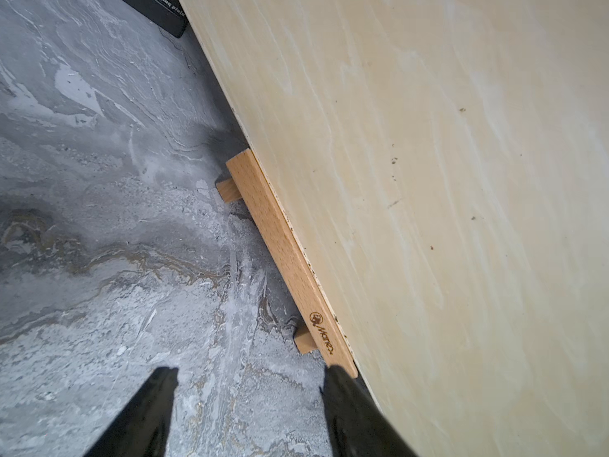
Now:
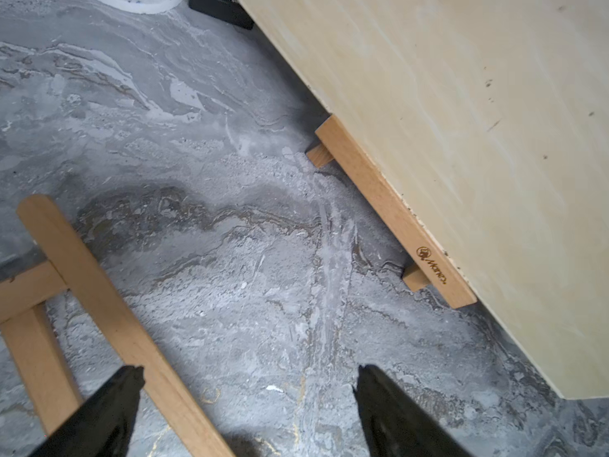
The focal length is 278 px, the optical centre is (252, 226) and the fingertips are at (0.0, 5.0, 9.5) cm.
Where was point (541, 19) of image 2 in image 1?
[444, 115]
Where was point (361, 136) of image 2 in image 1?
[275, 178]
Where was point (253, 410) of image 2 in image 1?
out of view
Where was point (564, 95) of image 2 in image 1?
[452, 192]
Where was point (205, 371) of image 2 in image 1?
out of view
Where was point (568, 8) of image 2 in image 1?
[467, 110]
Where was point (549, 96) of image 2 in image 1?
[440, 189]
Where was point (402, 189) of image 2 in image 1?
[305, 243]
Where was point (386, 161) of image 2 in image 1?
[295, 211]
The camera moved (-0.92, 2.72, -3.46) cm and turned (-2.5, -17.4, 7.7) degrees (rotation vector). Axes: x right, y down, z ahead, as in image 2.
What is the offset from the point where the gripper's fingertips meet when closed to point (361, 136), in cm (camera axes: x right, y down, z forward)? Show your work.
Same point in image 1: (275, 178)
Lens distortion: small, but non-square pixels can throw off triangulation
Depth ≈ 23.3 cm
Right of the camera ≈ 9.2 cm
Down from the camera ≈ -7.1 cm
Offset = (right, down, depth) - fingertips = (9.2, -7.1, 23.3) - (0.0, 5.0, 9.5) = (9.2, -12.1, 13.8) cm
Between the fingers? no
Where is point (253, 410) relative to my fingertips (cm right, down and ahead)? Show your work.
Same point in image 1: out of view, so can't triangulate
Depth ≈ 21.1 cm
Right of the camera ≈ 0.1 cm
Down from the camera ≈ 13.0 cm
Offset = (right, down, depth) - fingertips = (0.1, 13.0, 21.1) - (0.0, 5.0, 9.5) = (0.1, 8.0, 11.6) cm
Between the fingers? no
